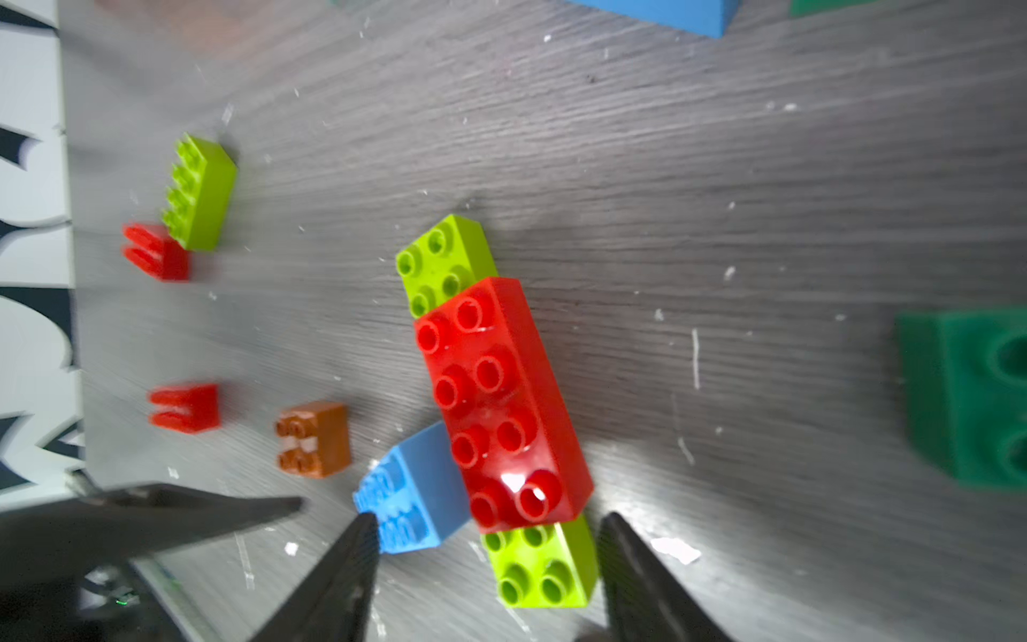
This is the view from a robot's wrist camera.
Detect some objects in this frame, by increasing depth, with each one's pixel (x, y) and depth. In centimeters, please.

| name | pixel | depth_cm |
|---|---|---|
| red toy brick | [515, 447] | 9.9 |
| lime green toy brick | [553, 566] | 10.7 |
| blue toy brick | [417, 494] | 11.3 |
| lime green toy brick | [454, 255] | 12.9 |
| orange toy brick | [314, 435] | 18.3 |
| lime green toy brick | [204, 178] | 23.8 |
| red toy brick | [196, 410] | 26.6 |
| red toy brick | [153, 250] | 28.2 |

